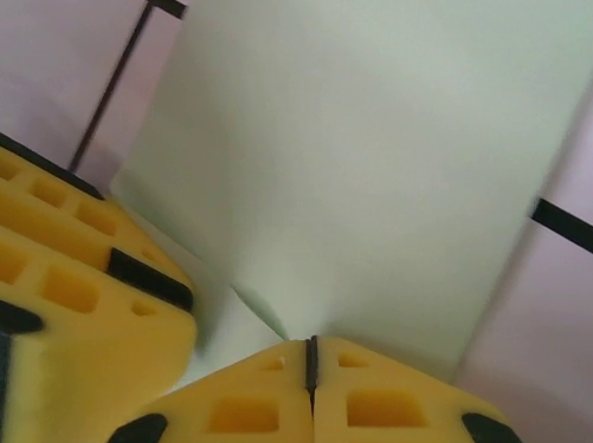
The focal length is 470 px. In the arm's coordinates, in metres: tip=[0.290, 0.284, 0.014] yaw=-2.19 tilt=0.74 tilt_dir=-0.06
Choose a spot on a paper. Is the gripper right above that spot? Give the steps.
Paper: pixel (398, 118)
Spot straight below the gripper: (323, 361)
Offset right in the image: about 0.019 m
Offset up in the image: about 0.049 m
Image right, in the arm's axes = (cos(yaw), sin(yaw)) = (cos(-2.19), sin(-2.19)) = (-0.580, -0.814)
Image up, in the arm's axes = (-sin(yaw), cos(yaw)) = (0.814, -0.580)
Move = offset right * image right + offset up * image up = 0.019 * (-0.580, -0.814) + 0.049 * (0.814, -0.580) = (0.029, -0.044) m
Target = tip + move = (0.290, 0.284) + (0.029, -0.044) = (0.319, 0.240) m
Length of the move = sqrt(0.029^2 + (-0.044)^2) = 0.053 m
Lined up (within 0.02 m)? 0.053 >= 0.02, so no
